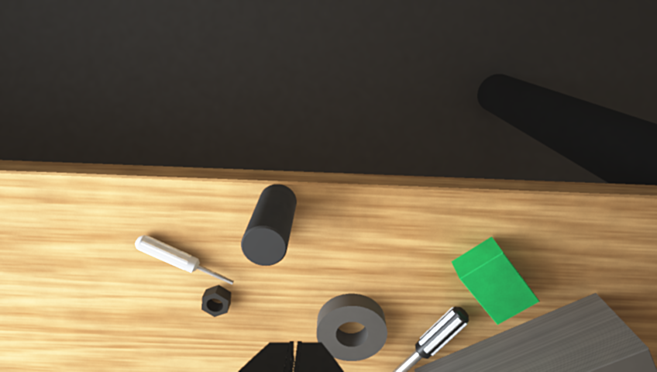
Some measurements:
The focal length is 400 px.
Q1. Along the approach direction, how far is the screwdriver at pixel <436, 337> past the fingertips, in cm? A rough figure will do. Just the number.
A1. 26

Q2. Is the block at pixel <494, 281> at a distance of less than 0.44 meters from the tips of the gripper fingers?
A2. Yes.

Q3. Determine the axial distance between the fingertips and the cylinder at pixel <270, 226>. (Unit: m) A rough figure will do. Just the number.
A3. 0.16

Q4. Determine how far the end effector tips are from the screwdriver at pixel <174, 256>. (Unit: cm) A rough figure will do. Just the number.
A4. 28

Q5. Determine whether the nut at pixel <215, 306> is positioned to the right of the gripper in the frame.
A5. No.

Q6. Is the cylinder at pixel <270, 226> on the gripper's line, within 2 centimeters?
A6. No.

